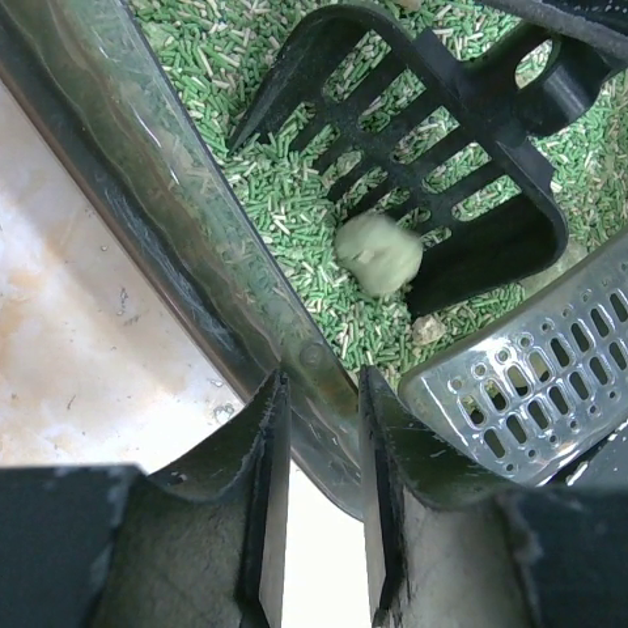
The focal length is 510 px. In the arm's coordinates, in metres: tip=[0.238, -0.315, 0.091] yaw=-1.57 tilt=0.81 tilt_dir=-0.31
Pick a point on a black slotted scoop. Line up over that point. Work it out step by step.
Black slotted scoop: at (506, 245)
Spot straight below the gripper: (326, 380)
Error right in the picture ~ 0.063 m
Error up in the picture ~ 0.039 m
Picture right, in the arm's axes = (cos(yaw), sin(yaw)) = (cos(-1.57), sin(-1.57)) = (0.001, -1.000)
Picture up, in the arm's axes = (-sin(yaw), cos(yaw)) = (1.000, 0.001)
Move = error right * picture right + error up * picture up = 0.063 * (0.001, -1.000) + 0.039 * (1.000, 0.001) = (0.039, -0.063) m
Target = tip + move = (0.238, -0.315) + (0.039, -0.063) = (0.277, -0.378) m
Distance to move = sqrt(0.039**2 + (-0.063)**2) = 0.074 m
Lined up before the move (within 0.02 m)? 0.074 >= 0.02, so no
